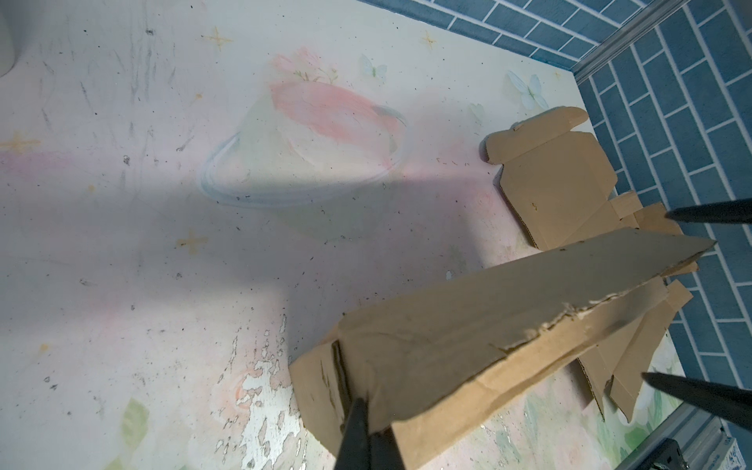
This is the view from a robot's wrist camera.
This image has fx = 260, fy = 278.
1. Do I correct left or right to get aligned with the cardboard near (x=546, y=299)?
right
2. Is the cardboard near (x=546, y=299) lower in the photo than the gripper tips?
no
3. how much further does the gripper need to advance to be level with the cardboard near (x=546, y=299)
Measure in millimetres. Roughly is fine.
40
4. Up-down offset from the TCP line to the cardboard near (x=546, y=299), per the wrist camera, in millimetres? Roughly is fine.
16 up
